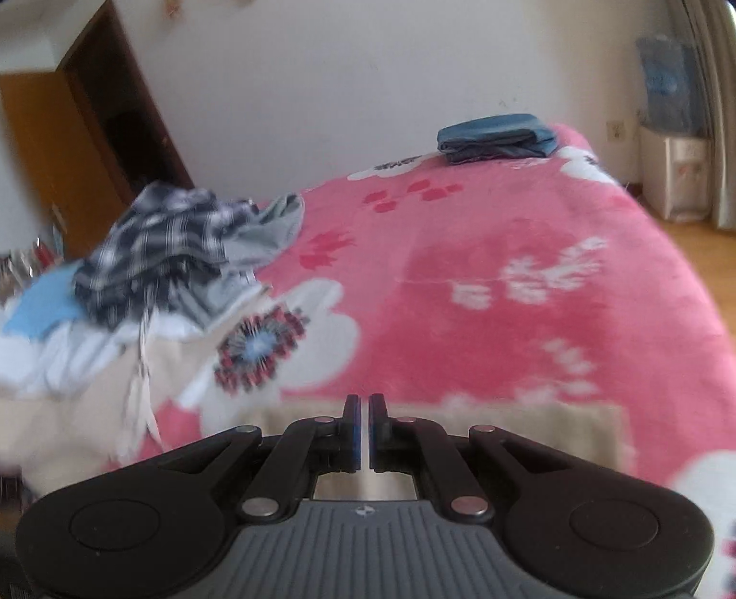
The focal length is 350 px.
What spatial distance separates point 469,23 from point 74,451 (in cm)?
168.3

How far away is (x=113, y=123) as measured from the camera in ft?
5.66

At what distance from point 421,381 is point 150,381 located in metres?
0.31

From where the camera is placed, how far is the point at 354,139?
1.54m

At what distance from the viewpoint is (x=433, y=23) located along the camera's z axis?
111.6 cm

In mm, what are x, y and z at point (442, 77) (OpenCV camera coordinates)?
(307, -928, 1267)

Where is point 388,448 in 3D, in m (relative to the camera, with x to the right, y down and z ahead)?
(0.006, 0.042, 0.095)

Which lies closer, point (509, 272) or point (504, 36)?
point (509, 272)

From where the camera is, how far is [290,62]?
4.420ft

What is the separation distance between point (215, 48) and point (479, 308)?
5.959 feet

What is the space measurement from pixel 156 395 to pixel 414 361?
30.2cm

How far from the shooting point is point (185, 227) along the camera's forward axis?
47.1 cm

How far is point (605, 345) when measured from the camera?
9.04 inches

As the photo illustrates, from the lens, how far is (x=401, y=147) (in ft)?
4.98

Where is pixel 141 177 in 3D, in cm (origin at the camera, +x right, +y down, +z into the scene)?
(-152.5, -84.0, 197.8)

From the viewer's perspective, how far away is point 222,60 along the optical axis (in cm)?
137.0

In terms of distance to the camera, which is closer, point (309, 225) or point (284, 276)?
point (284, 276)

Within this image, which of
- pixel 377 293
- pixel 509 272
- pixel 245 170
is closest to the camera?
pixel 509 272

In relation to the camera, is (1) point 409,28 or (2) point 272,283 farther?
(1) point 409,28

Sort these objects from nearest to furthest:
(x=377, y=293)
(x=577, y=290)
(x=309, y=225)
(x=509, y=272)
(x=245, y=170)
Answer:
(x=577, y=290) → (x=509, y=272) → (x=377, y=293) → (x=309, y=225) → (x=245, y=170)

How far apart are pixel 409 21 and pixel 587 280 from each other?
1400 mm

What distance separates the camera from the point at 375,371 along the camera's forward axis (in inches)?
12.07

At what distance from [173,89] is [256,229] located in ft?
5.30
